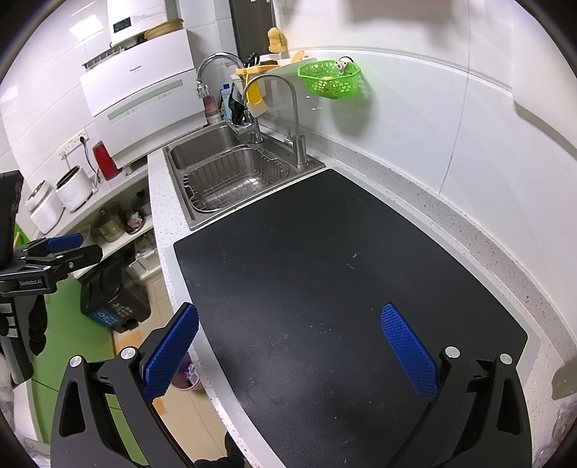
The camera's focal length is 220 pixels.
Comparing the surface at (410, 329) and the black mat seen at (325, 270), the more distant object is the black mat seen at (325, 270).
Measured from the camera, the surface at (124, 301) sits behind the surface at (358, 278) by 67 cm.
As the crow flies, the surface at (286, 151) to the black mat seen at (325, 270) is 47 cm.
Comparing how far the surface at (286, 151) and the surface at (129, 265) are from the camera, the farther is the surface at (129, 265).
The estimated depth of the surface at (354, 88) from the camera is 37 cm.
